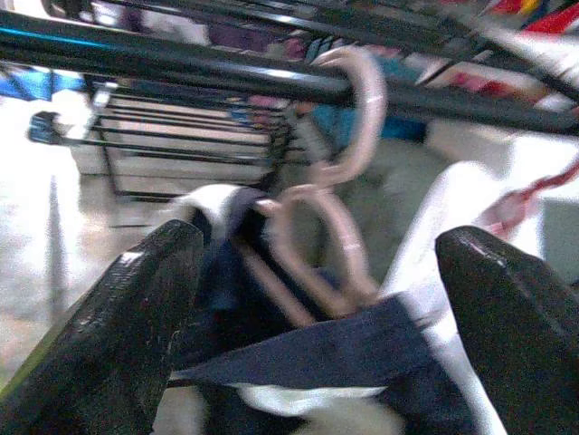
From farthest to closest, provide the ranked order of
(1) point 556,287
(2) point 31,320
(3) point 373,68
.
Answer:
(2) point 31,320 → (3) point 373,68 → (1) point 556,287

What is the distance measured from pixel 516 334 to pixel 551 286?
1.1 cm

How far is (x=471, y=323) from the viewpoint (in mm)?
86

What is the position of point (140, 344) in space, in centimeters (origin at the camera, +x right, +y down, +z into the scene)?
(-2.7, 2.4, 6.6)

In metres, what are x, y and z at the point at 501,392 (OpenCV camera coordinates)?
(0.044, 0.037, 0.076)

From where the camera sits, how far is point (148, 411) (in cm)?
7.5

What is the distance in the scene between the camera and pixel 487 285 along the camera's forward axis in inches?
3.09

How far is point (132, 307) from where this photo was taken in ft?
0.209

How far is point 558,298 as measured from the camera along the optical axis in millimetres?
65

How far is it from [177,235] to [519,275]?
7.3 cm

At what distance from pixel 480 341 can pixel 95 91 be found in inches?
36.67

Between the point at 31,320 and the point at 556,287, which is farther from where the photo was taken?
the point at 31,320

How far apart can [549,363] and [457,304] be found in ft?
0.097

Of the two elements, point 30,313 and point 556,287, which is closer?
point 556,287

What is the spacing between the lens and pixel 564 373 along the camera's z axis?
6.1 centimetres

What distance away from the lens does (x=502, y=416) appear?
77 mm

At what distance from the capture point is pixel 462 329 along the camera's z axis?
0.091m

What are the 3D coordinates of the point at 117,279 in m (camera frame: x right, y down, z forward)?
(-0.032, 0.012, 0.067)

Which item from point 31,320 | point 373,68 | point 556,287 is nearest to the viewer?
point 556,287

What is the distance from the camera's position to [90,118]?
2.353 feet

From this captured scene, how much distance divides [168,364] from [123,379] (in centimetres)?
2.4

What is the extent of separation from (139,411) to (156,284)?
0.024 meters

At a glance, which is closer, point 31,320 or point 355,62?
point 355,62
